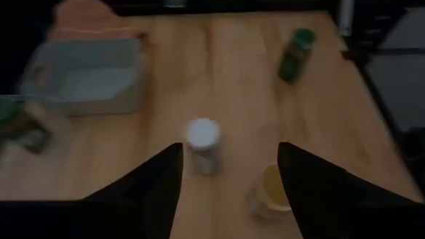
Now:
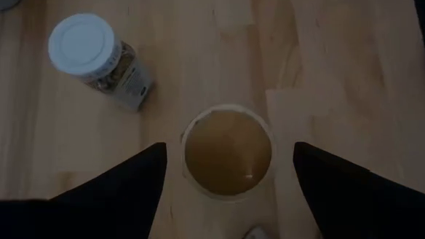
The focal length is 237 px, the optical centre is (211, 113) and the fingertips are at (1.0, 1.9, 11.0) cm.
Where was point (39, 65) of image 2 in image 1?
[147, 146]
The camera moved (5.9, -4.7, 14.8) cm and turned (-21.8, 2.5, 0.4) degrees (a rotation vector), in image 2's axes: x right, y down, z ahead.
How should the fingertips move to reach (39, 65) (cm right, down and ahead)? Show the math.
Same point in image 1: (147, 146)
Lens distortion: small
Corrected for the turn = (147, 146) rotated by (21.8, -2.5, -0.4) degrees = (134, 55)
Parallax in x = 134 − 39 = 95 px
Pixels from centre = 134 − 211 = -77 px
Depth = (focal length × move right − pixels from centre × move ahead) / parallax = (237 × 5.9 − (-77) × 14.8) / 95 = (1398.3 − (-1139.6)) / 95 = 2537.9 / 95 = 26.7 cm
Right of the camera ≈ -19.6 cm
Down from the camera ≈ -5.5 cm
From the fingertips = (right, down, depth) − fingertips = (-19.6, -5.5, 26.7) − (1.0, 1.9, 11.0) = (-20.6, -7.4, 15.7) cm
Between the fingers? no
